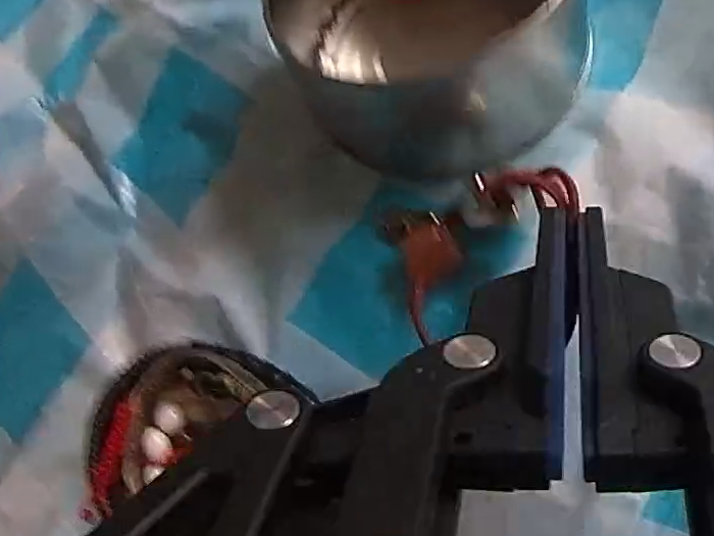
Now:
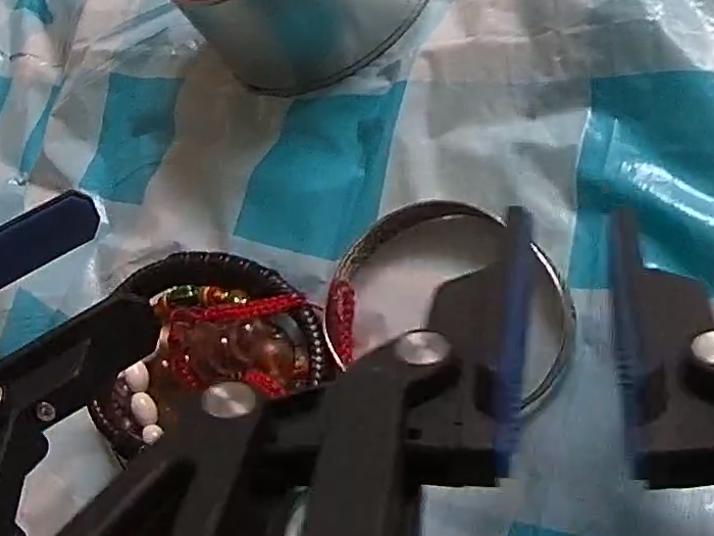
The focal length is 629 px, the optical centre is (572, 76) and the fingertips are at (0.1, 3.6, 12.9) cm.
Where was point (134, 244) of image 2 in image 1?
[165, 272]
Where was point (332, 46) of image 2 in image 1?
[442, 136]
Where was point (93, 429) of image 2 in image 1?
[87, 488]
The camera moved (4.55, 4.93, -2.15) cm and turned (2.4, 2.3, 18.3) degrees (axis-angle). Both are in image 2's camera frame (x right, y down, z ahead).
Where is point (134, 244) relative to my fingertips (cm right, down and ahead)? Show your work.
Same point in image 1: (165, 272)
Lens distortion: too large to triangulate
Depth by eye ≈ 18.1 cm
Right of the camera ≈ -15.8 cm
Down from the camera ≈ 6.1 cm
From the fingertips = (right, down, depth) - fingertips = (-15.8, 6.1, 18.1) - (0.1, 3.6, 12.9) = (-15.9, 2.5, 5.2) cm
Is that point where the fingertips would close? no
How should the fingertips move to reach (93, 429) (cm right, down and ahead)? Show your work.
Same point in image 1: (87, 488)
Lens distortion: too large to triangulate
Depth by eye ≈ 13.3 cm
Right of the camera ≈ -15.4 cm
Down from the camera ≈ 11.3 cm
From the fingertips = (right, down, depth) - fingertips = (-15.4, 11.3, 13.3) - (0.1, 3.6, 12.9) = (-15.5, 7.7, 0.4) cm
Is that point where the fingertips would close? no
